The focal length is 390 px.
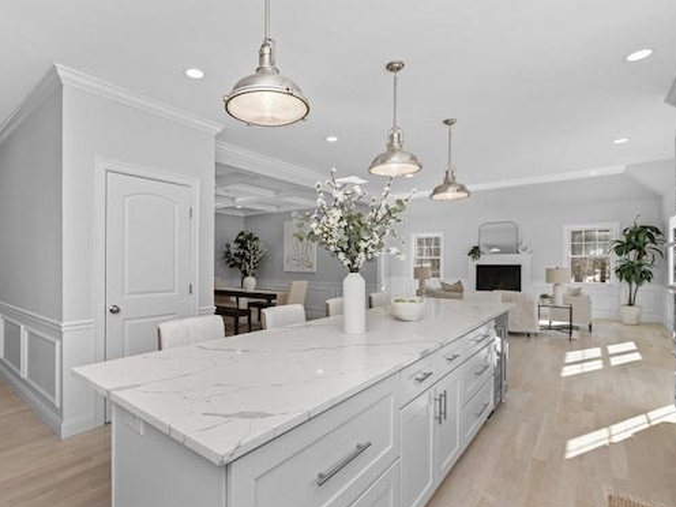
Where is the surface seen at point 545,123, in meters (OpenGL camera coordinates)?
(2.15, 1.37, -4.32)

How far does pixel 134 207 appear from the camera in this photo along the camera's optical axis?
3.22 m

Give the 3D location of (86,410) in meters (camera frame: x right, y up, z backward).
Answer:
(-1.95, -1.21, -2.84)

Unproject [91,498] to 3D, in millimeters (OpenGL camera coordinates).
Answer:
(-1367, -1355, -2036)

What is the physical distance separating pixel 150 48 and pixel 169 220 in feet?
4.82

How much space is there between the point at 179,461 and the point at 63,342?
235 cm

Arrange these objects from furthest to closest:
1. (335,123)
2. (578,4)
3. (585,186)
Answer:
1. (585,186)
2. (335,123)
3. (578,4)

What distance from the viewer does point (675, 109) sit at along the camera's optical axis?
4.08m

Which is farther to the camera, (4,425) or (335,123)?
(335,123)

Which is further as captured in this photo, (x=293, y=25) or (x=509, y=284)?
(x=509, y=284)

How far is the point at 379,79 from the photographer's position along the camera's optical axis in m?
3.15

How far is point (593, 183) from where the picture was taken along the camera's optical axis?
25.7ft

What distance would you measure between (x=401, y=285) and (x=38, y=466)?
9209 mm

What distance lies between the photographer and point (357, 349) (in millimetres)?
1864

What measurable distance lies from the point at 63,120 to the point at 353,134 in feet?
9.37

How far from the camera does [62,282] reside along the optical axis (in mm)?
2764

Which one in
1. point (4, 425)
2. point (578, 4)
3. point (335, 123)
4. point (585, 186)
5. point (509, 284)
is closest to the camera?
point (578, 4)

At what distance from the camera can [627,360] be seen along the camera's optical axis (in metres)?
5.27

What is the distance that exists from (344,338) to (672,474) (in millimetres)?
2211

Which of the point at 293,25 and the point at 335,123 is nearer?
the point at 293,25

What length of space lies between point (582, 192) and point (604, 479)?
715cm

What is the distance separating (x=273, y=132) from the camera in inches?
173

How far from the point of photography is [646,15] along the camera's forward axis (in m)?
2.50
